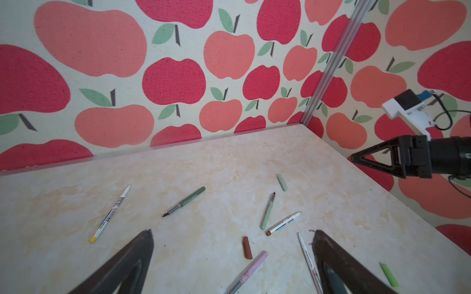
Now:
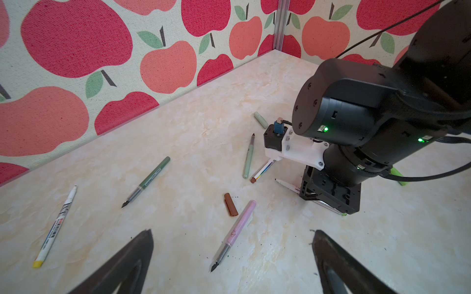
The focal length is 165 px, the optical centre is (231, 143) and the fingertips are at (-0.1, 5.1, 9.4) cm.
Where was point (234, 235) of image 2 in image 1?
[246, 275]
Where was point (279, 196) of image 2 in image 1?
[287, 256]
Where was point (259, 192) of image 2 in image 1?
[271, 245]
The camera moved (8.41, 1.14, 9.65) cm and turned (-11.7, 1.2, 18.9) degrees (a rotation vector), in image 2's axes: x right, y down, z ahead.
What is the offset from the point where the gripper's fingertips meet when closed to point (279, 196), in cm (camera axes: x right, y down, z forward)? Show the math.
Same point in image 1: (287, 256)
Lens distortion: small, but non-square pixels can throw off triangulation
Estimated depth ≈ 31.8 cm
Right of the camera ≈ 9.2 cm
Down from the camera ≈ 9.6 cm
Offset = (right, down, depth) − fingertips = (9.2, 9.6, 31.8) − (-0.1, 5.1, 9.4) = (9.3, 4.5, 22.4) cm
Would the fingertips close on that exact spot? no
